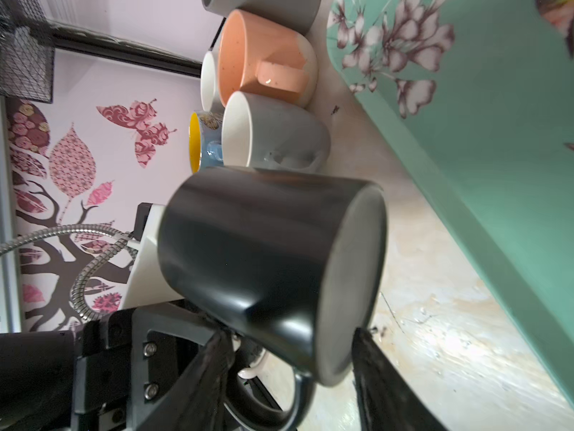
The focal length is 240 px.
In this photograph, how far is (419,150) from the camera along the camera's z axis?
0.18 metres

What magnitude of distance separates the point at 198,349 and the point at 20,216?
672mm

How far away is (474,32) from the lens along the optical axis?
143 mm

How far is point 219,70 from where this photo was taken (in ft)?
0.93

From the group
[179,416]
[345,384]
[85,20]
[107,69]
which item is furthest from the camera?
[107,69]

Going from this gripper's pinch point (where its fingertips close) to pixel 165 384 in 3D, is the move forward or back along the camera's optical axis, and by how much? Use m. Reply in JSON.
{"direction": "forward", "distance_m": 0.059}

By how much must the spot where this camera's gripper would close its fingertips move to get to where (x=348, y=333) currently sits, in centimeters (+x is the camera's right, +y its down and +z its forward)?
(2.7, 0.0, 0.8)

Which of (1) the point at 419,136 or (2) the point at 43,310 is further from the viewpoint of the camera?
(2) the point at 43,310

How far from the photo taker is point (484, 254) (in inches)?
5.69

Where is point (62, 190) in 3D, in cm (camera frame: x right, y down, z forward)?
(-54.7, -5.8, 58.8)

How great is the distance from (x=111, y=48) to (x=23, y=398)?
0.75 metres

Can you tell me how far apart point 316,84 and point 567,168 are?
22.4 centimetres

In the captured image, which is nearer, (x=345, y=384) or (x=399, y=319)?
(x=399, y=319)

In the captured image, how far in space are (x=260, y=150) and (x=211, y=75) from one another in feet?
0.69

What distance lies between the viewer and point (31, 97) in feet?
1.74

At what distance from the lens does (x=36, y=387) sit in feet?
0.49

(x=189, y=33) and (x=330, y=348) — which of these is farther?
(x=189, y=33)

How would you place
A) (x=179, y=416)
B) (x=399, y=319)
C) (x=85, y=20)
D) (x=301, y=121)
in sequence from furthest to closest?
(x=85, y=20) → (x=301, y=121) → (x=399, y=319) → (x=179, y=416)

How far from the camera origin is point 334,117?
25.7 cm

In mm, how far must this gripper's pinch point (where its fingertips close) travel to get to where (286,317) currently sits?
18

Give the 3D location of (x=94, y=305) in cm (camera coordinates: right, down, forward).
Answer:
(-49.3, 21.4, 62.9)

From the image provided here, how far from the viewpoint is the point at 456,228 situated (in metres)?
0.15

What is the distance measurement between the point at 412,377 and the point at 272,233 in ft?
0.65

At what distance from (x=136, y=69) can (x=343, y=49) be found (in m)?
0.68

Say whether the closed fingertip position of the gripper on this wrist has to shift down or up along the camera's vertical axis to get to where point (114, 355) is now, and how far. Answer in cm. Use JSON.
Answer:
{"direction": "down", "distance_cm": 3.6}

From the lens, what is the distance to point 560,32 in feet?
0.38

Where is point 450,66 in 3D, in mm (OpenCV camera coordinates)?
(109, -93, 156)
